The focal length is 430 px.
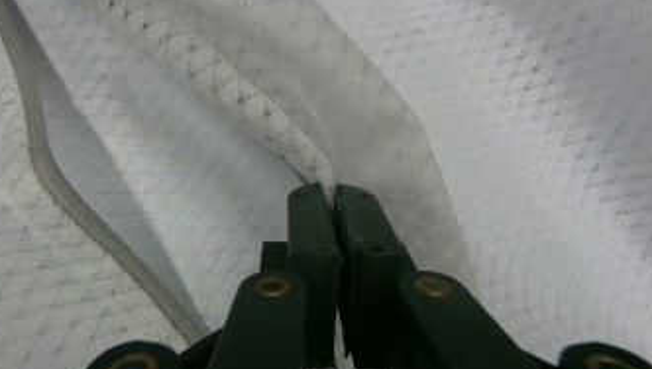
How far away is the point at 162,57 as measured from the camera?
11.7 centimetres

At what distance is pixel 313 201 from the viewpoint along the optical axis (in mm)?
96

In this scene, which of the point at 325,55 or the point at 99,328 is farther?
the point at 325,55

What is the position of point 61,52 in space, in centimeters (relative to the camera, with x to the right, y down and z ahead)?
(-7.5, -3.8, 11.6)

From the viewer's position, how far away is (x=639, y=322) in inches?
6.20

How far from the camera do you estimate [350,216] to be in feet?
0.293

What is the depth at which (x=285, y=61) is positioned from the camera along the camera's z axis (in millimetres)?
128

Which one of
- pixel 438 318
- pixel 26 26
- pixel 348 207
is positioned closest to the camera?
pixel 438 318

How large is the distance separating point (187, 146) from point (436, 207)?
7.5 centimetres

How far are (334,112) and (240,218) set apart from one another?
4.3cm

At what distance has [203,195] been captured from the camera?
11.7 centimetres

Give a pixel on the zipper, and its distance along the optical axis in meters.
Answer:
[63,185], 0.107 meters

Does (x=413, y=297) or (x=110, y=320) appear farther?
(x=110, y=320)

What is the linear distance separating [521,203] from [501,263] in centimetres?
2.3

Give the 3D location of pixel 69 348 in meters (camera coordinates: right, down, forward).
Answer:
(-0.061, 0.039, 0.096)

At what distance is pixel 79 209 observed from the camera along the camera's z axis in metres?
0.106

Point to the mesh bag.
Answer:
[270,106]

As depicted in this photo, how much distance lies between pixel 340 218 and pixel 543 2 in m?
0.118

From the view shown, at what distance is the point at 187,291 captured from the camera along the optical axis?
106mm
